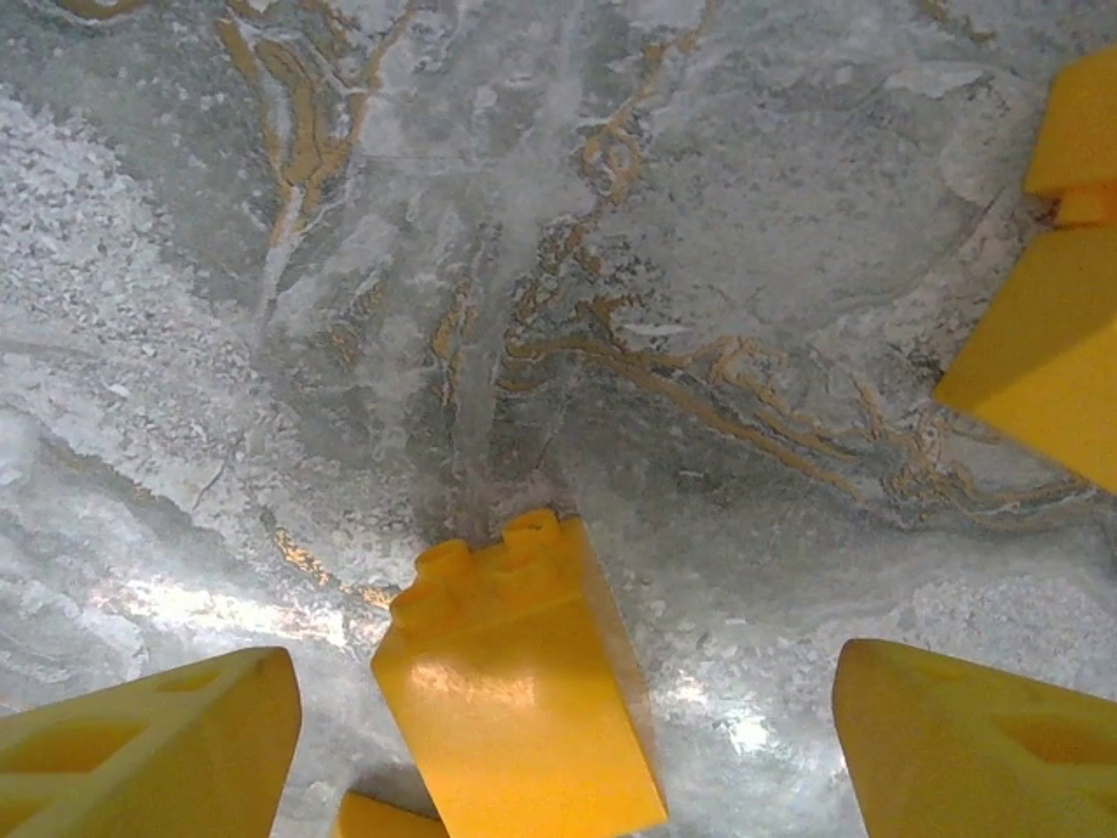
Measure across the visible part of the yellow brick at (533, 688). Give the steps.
True size ~ 3.1 cm
Opposite edges: (402, 732), (614, 662)
Apparent size = sqrt((614 - 402)**2 + (732 - 662)**2) = 223 px
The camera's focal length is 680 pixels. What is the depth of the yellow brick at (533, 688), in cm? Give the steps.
Distance from the camera = focal length * true size / apparent size = 680 * 3.1 / 223 = 9.5 cm
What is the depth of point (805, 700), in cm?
12.8
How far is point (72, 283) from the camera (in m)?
0.116
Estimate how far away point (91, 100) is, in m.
0.110
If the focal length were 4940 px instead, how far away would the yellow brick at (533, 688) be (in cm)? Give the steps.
Distance from the camera = focal length * true size / apparent size = 4940 * 3.1 / 223 = 68.7 cm
